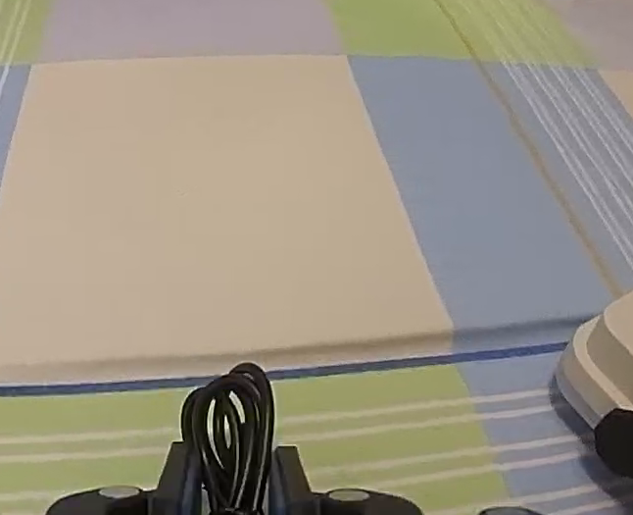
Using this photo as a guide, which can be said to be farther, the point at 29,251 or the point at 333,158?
the point at 333,158

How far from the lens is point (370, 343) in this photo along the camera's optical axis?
22.1 centimetres

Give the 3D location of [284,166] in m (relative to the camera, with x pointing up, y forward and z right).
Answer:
(0.034, 0.274, -0.012)

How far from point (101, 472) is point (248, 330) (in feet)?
0.205

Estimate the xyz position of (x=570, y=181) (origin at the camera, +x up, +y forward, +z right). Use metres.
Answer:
(0.032, 0.297, 0.108)

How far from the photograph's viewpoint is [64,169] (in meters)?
0.256

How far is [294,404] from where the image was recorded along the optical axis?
201 mm

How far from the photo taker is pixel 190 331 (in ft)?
0.700

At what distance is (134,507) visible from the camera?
9.8cm

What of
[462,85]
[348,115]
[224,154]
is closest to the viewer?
[224,154]

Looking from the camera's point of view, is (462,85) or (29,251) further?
(462,85)

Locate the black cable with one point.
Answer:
[229,445]

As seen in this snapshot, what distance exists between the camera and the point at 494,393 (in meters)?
0.214

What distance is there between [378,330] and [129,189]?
0.331 feet

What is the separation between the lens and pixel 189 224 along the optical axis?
244mm

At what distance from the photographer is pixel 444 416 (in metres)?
0.206

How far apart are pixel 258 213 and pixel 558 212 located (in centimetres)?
12.0

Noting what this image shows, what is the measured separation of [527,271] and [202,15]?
0.207 meters
